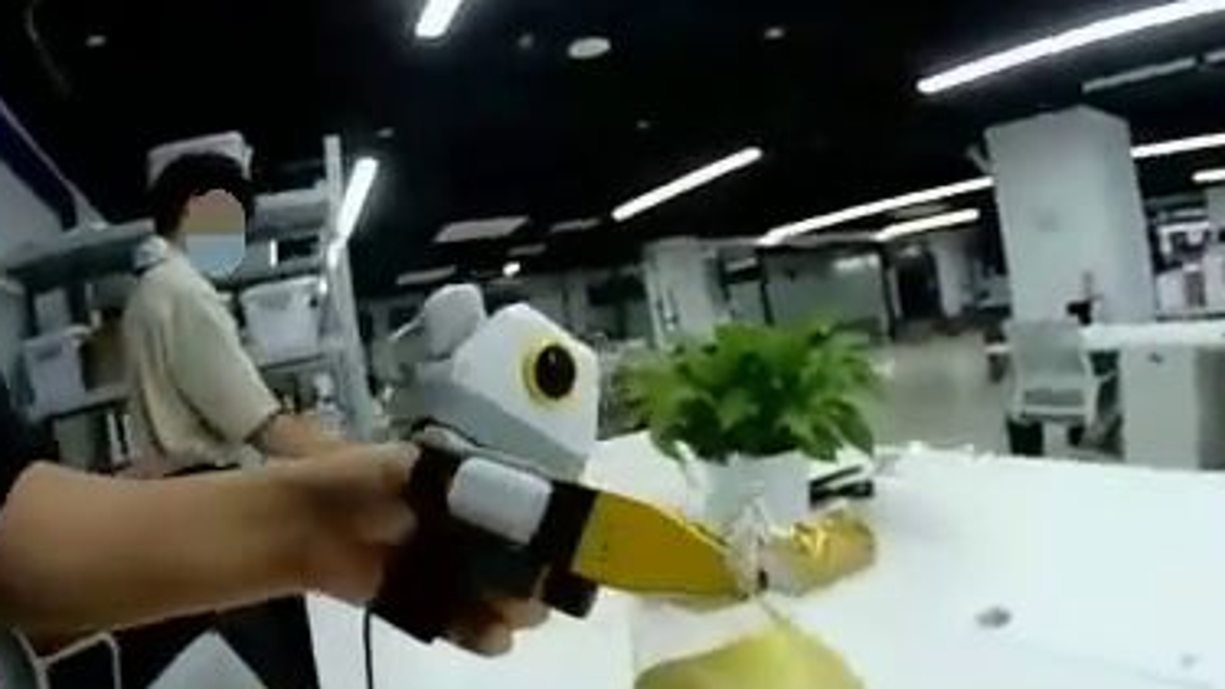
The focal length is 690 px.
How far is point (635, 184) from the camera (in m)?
5.265
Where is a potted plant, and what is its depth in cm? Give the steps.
Position in the image: (756, 400)
Edge pixels: (689, 456), (874, 372)
Size in pixels = √((874 − 689)² + (456 − 372)²) = 203 px
Physical size ≈ 29.3 cm
Distance from the camera = focal length × physical size ÷ size in pixels = 690 × 29.3 ÷ 203 = 99.6 cm
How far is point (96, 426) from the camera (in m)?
1.948
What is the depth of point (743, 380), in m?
0.930
